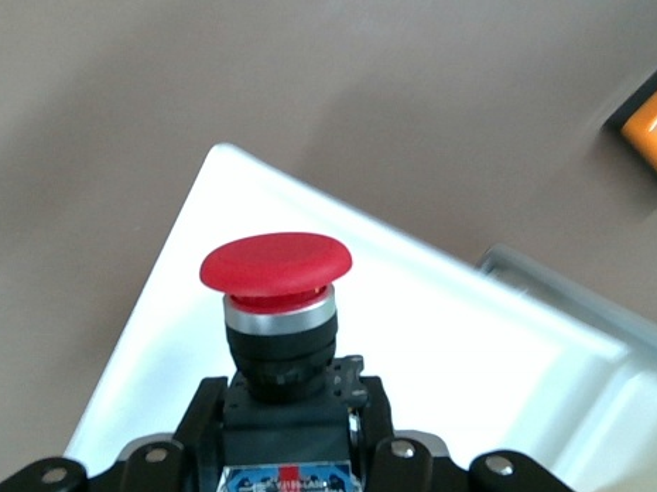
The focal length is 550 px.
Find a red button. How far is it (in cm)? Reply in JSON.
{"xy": [277, 270], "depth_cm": 13.6}
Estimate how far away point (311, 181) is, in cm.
46.5
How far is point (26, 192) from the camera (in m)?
0.458
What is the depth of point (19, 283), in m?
0.472
